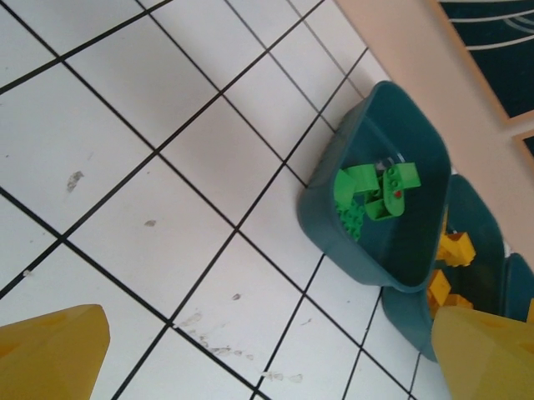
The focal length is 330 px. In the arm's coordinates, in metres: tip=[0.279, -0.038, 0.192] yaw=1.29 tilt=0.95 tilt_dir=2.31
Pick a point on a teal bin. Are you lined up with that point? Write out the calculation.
Teal bin: at (394, 253)
Going straight down, the gripper lands at: (117, 310)
Offset right in the picture ≈ 0.306 m
Offset up in the picture ≈ 0.065 m
Picture right, in the arm's axes = (cos(yaw), sin(yaw)) = (cos(1.29), sin(1.29)) = (0.277, 0.961)
Picture up, in the arm's axes = (-sin(yaw), cos(yaw)) = (-0.961, 0.277)
Move = offset right × picture right + offset up × picture up = 0.306 × (0.277, 0.961) + 0.065 × (-0.961, 0.277) = (0.022, 0.312) m
Target = tip + move = (0.279, -0.038) + (0.022, 0.312) = (0.301, 0.274) m
Length of the move = √(0.022² + 0.312²) = 0.313 m
Lined up (within 0.02 m)? 0.313 ≥ 0.02, so no
